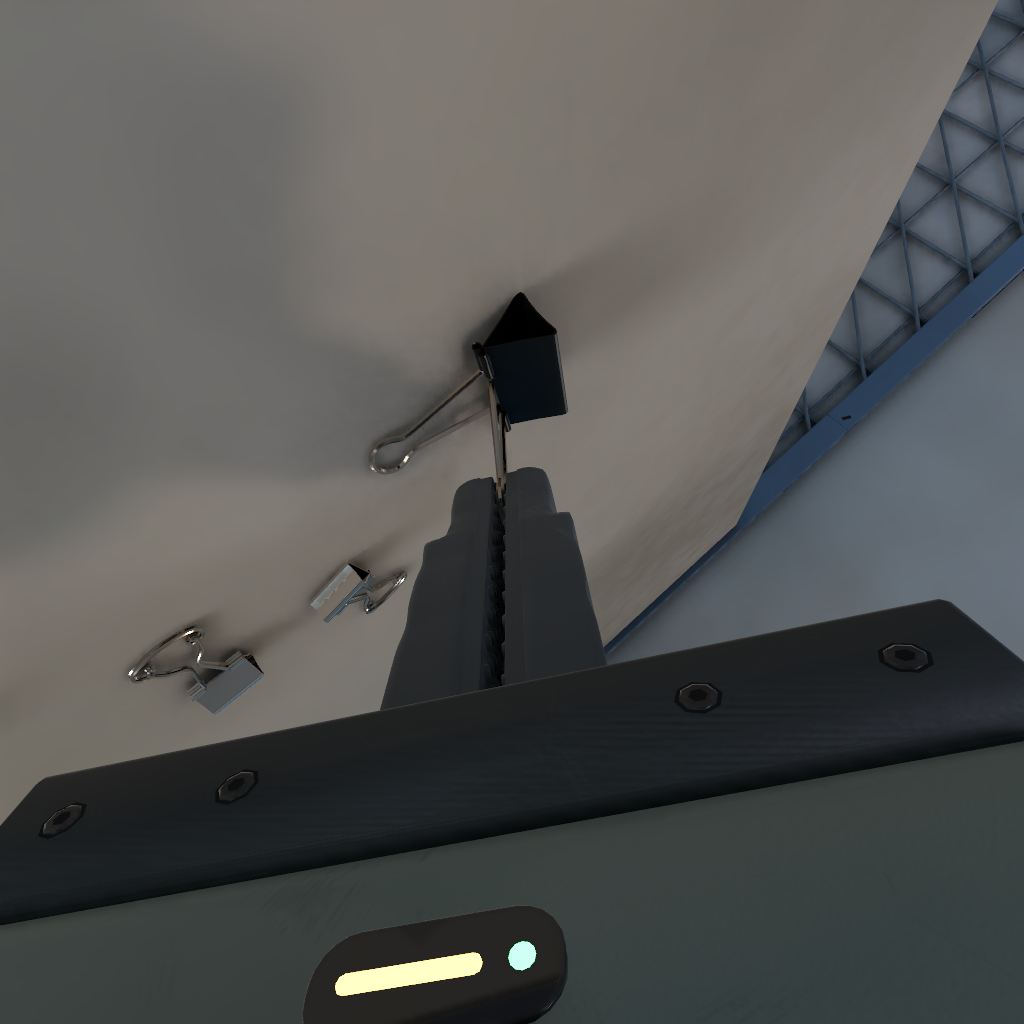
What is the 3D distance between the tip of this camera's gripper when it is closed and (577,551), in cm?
6.1

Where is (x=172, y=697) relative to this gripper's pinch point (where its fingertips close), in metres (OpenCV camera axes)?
(-0.106, 0.059, 0.019)

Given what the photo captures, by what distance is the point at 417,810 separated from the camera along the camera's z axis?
0.202 feet

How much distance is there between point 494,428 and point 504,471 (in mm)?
14

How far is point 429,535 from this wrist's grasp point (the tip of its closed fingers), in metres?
0.069

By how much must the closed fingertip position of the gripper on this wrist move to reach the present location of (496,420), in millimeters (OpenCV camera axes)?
(-3, -25, -7)

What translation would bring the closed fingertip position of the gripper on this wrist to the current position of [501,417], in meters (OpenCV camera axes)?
(-0.002, -0.029, 0.012)

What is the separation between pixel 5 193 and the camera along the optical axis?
0.283 ft

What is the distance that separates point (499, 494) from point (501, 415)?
0.038 meters

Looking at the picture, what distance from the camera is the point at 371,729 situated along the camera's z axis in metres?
0.074

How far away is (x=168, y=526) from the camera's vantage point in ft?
0.493

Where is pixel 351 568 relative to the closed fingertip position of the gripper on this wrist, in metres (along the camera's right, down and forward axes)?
(-0.053, 0.019, 0.031)

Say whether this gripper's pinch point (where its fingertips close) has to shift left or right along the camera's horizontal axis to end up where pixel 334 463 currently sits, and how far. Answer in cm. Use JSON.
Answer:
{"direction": "left", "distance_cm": 4.7}

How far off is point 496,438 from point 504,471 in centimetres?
1.2

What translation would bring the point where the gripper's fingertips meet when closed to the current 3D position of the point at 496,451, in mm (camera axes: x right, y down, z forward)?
(-3, -16, -9)

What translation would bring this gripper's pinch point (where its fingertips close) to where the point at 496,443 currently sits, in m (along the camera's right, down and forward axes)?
(-0.003, -0.019, -0.009)

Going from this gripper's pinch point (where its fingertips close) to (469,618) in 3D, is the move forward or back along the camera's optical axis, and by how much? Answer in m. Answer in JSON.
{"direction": "back", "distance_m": 0.072}

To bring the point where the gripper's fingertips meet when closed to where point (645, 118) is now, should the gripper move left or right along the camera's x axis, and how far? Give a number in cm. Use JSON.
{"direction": "right", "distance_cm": 3.4}

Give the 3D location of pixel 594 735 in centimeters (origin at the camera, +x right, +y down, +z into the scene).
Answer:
(0.8, 2.2, 6.5)

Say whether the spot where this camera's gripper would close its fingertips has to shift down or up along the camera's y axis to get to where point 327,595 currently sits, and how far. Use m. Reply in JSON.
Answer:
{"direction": "down", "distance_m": 0.028}
